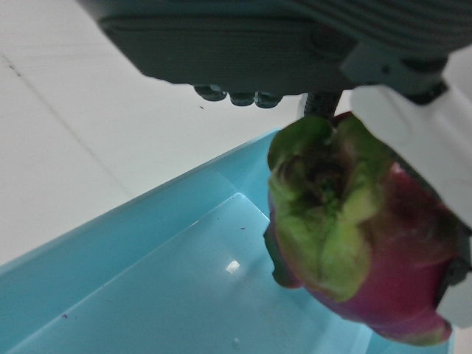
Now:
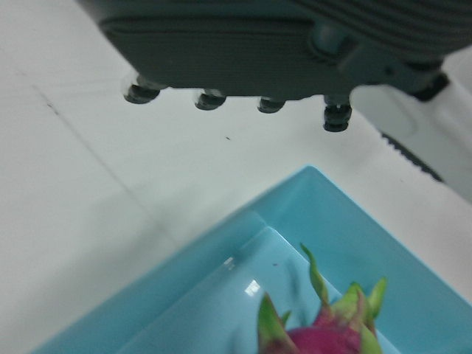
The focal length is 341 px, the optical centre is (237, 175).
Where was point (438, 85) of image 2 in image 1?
on the gripper
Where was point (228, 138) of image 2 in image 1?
[201, 107]
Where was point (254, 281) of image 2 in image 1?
[222, 244]
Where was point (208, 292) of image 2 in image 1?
[174, 253]
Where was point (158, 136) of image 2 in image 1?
[128, 102]
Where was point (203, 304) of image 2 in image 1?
[169, 264]
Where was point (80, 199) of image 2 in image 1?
[43, 161]
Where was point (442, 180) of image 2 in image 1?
moved
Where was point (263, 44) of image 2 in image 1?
on the gripper
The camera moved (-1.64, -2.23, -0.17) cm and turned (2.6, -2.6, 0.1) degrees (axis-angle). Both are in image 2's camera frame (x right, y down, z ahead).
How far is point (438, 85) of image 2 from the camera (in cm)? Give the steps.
Same point in image 1: it moves with the camera, so can't triangulate
Estimated depth ≈ 9.0 cm
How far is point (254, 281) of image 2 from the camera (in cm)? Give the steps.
Same point in image 1: (222, 244)
Lens distortion: small
With the camera's turn undone = (222, 244) rotated by (-2.6, 2.6, -0.1) degrees = (238, 260)
Disparity in y = 260 − 281 = -21 px
Pixels from centre = 260 − 175 = 85 px
Depth = (focal length × move down − pixels from centre × move ahead) / disparity = (341 × (-2.23) − 85 × (-0.17)) / (-21) = (-760.43 − (-14.45)) / (-21) = -745.98 / (-21) = 35.5 cm
